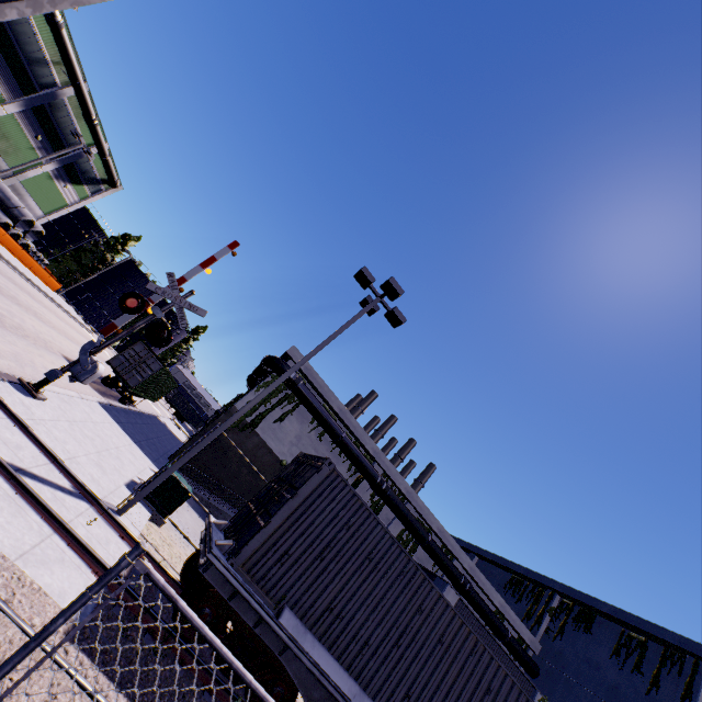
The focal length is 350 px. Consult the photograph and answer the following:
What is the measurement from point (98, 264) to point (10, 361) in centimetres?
6520

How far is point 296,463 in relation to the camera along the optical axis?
902 cm

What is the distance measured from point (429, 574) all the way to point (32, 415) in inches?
780

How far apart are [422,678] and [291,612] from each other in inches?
133

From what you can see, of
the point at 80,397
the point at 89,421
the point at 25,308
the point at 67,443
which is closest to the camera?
the point at 67,443

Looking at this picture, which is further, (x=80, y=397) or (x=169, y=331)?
(x=80, y=397)

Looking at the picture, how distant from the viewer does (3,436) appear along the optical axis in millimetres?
6621

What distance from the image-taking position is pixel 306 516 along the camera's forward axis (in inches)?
283

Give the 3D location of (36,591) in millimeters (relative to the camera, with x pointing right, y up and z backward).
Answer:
(-3913, -2998, -4371)

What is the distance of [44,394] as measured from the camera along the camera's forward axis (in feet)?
34.5

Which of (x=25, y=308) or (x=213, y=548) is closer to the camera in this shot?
(x=213, y=548)

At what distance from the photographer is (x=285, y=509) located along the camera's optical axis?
23.0 feet

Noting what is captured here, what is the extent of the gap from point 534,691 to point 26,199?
63.3m

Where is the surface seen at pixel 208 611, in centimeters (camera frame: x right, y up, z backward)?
(-251, -460, -620)

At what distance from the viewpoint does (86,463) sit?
919 centimetres

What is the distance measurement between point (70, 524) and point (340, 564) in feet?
16.6

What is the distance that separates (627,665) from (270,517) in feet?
105

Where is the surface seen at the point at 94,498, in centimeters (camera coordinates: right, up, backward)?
(-561, -323, -769)

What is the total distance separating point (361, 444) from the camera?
26.2 meters

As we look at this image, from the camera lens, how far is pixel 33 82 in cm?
3127

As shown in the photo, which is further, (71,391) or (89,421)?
(71,391)

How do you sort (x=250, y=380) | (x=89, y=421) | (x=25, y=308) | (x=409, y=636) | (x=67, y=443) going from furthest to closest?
(x=250, y=380), (x=25, y=308), (x=89, y=421), (x=67, y=443), (x=409, y=636)

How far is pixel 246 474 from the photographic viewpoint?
76.4ft
